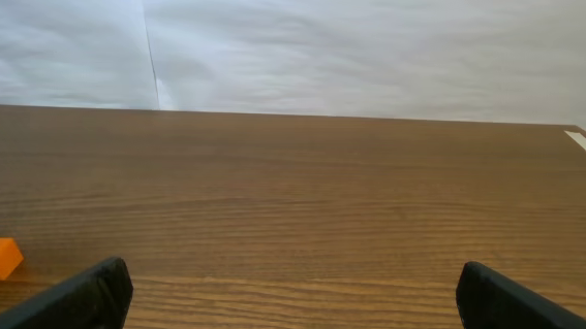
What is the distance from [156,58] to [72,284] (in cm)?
58.0

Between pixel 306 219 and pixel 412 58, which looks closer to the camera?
pixel 306 219

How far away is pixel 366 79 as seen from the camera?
2.007ft

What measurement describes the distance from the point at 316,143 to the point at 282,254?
24.5 centimetres

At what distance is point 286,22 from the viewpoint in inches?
22.03

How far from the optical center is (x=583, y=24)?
56.6 cm

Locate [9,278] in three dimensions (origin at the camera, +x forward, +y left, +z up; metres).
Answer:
(0.297, 0.253, -0.103)

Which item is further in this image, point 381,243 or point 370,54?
point 370,54

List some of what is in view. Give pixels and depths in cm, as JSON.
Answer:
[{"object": "plain white wall", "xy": [378, 47], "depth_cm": 58.3}]

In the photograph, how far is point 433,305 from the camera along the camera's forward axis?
0.29m

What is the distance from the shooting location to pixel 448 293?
0.30 meters

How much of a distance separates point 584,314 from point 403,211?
0.18 metres

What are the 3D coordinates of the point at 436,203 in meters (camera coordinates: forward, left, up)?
(0.420, -0.180, -0.049)

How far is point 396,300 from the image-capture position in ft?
0.96

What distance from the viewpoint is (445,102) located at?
2.086 feet

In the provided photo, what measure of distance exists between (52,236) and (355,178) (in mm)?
357

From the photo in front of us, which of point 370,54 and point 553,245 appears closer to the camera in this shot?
point 553,245

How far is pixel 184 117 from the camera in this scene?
612mm
